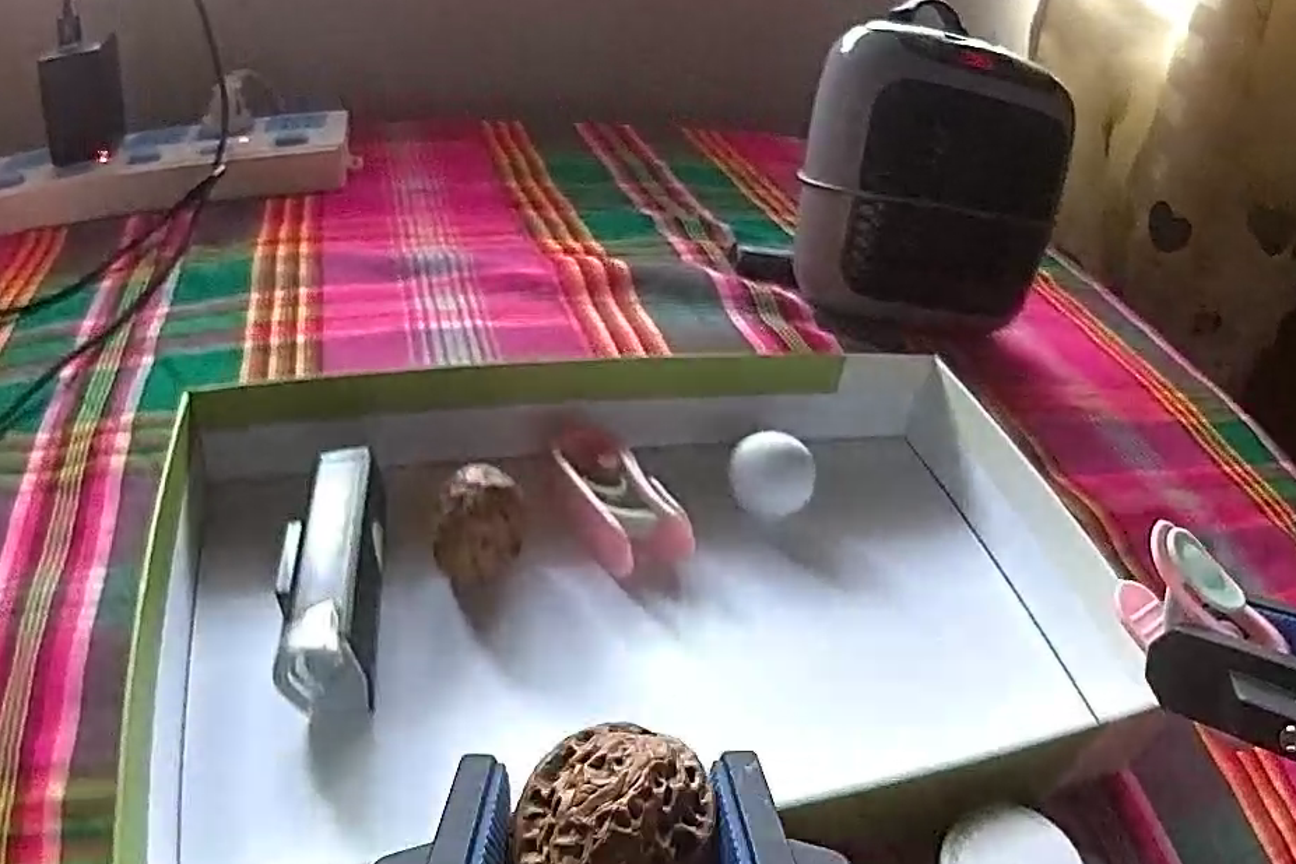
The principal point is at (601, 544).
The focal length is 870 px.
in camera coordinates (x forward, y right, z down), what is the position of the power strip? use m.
(0.374, -0.233, -0.204)

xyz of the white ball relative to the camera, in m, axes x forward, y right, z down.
(0.245, 0.048, -0.024)

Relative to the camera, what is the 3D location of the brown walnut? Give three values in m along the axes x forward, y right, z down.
(0.101, 0.000, 0.034)

